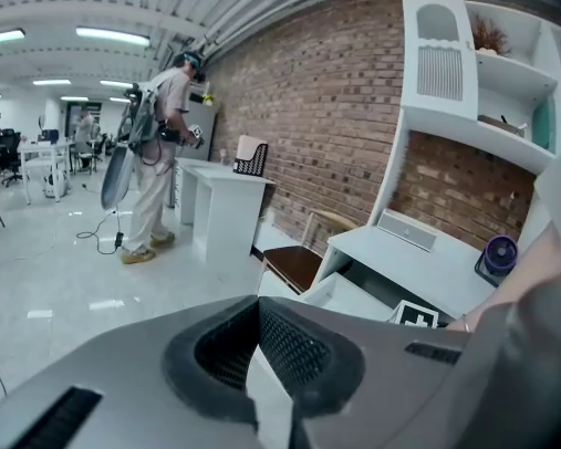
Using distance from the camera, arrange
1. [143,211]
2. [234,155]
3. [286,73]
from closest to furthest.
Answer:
1. [143,211]
2. [286,73]
3. [234,155]

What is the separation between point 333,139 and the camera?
1.037m

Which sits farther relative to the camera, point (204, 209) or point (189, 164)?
point (189, 164)

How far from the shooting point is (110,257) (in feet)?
2.968

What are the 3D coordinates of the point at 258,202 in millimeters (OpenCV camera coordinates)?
(-182, -180, 1371)

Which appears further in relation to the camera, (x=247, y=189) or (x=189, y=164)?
(x=189, y=164)

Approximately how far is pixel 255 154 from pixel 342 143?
73.3cm

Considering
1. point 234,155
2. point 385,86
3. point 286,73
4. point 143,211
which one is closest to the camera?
point 385,86

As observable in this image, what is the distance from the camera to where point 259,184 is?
4.251 ft

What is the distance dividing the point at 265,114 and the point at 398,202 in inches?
53.19

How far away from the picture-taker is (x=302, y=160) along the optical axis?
121.6cm

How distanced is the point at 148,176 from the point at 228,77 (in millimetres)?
1926

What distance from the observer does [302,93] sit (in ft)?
3.671

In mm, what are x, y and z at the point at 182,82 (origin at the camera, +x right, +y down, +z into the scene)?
(-605, -921, 745)

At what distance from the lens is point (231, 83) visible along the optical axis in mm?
1716

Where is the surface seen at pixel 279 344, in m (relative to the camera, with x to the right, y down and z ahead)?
(0.001, 0.067, 0.084)

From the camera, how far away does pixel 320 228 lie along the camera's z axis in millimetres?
1197

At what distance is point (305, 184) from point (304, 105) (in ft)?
2.046

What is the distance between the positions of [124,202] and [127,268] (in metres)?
1.495

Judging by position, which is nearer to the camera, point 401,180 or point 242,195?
point 401,180

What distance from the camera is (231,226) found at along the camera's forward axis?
127.0 centimetres

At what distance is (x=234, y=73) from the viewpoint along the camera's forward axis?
5.460 feet

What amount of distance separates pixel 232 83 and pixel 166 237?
206.3cm
